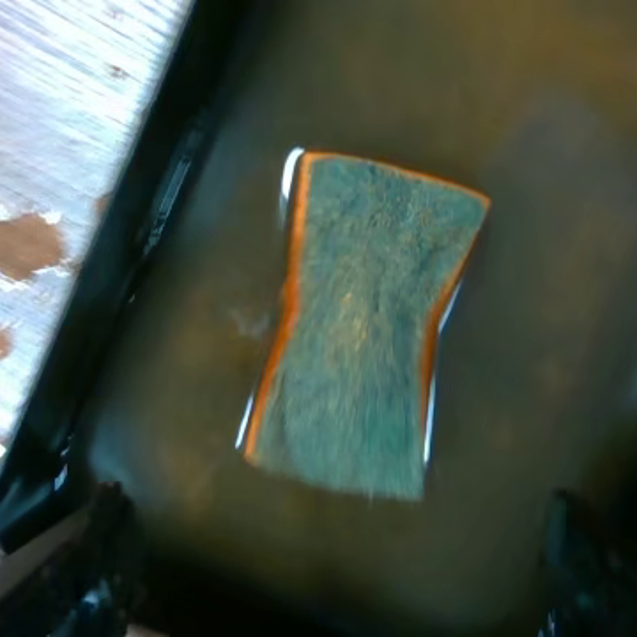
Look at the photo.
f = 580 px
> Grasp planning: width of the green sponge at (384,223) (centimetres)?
Close to 4.4 cm.
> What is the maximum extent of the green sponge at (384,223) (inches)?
Maybe 3.6 in.
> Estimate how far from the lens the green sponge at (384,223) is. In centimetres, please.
15.3 cm from the camera.
